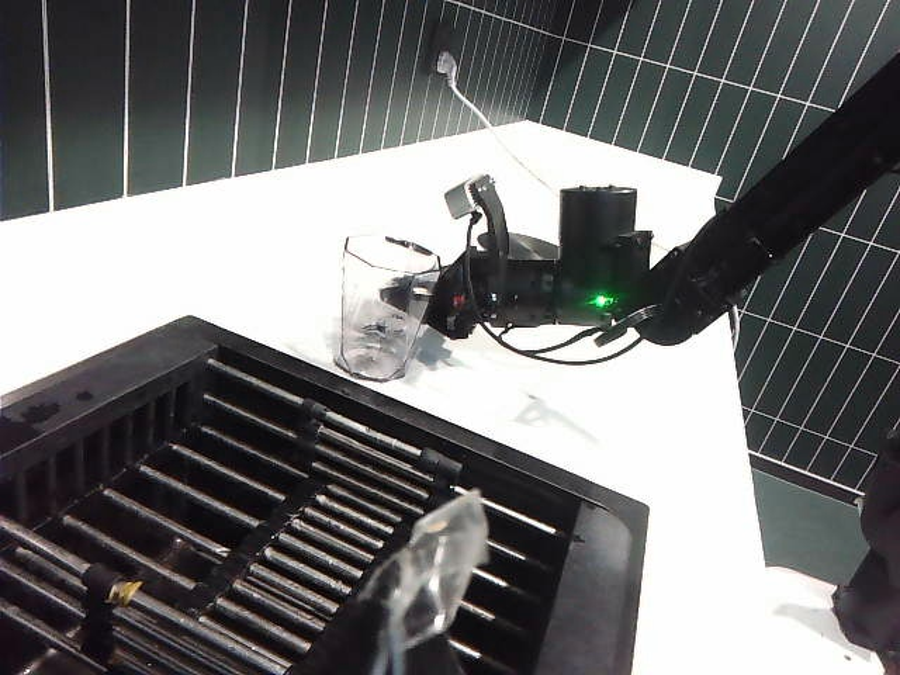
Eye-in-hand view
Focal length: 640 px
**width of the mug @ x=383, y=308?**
0.06 meters.

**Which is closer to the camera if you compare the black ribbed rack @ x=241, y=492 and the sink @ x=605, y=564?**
The sink.

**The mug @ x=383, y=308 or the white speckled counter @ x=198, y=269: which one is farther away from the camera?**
The white speckled counter.

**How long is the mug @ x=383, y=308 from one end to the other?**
0.12 meters.

